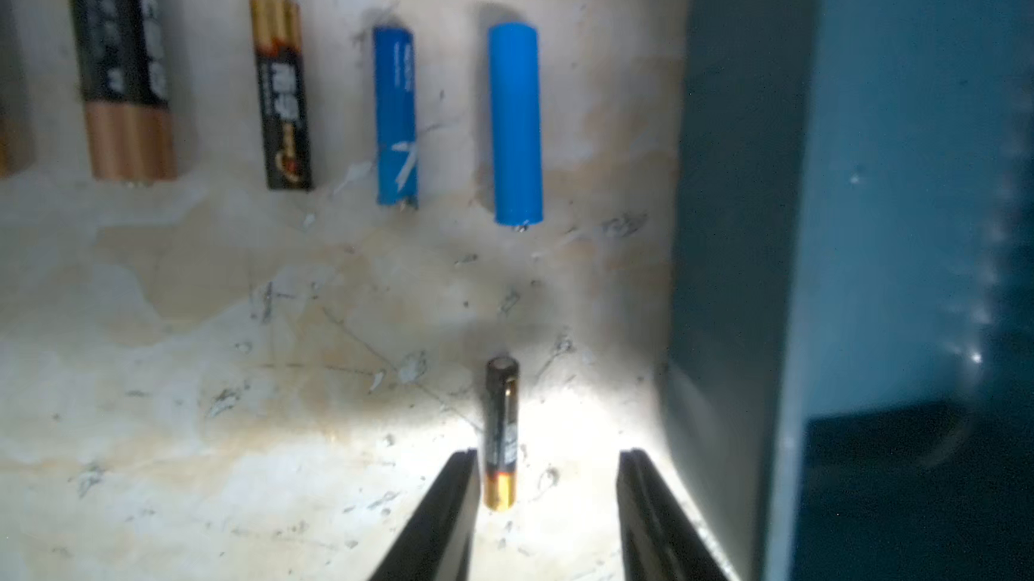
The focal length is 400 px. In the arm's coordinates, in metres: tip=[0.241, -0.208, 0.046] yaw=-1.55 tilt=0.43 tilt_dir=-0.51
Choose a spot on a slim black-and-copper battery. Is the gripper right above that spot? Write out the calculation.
Slim black-and-copper battery: pixel (502, 436)
Spot straight below the gripper: (535, 397)
Gap right in the image ≈ -0.012 m
Gap up in the image ≈ -0.006 m
Image right, in the arm's axes = (cos(yaw), sin(yaw)) = (cos(-1.55), sin(-1.55)) = (0.021, -1.000)
Image up, in the arm's axes = (-sin(yaw), cos(yaw)) = (1.000, 0.021)
Move = gap right * image right + gap up * image up = -0.012 * (0.021, -1.000) + (-0.006) * (1.000, 0.021) = (-0.006, 0.012) m
Target = tip + move = (0.241, -0.208) + (-0.006, 0.012) = (0.235, -0.196) m
Distance to move = sqrt((-0.006)^2 + 0.012^2) = 0.013 m
Lined up (within 0.02 m)? 0.013 < 0.02, so yes
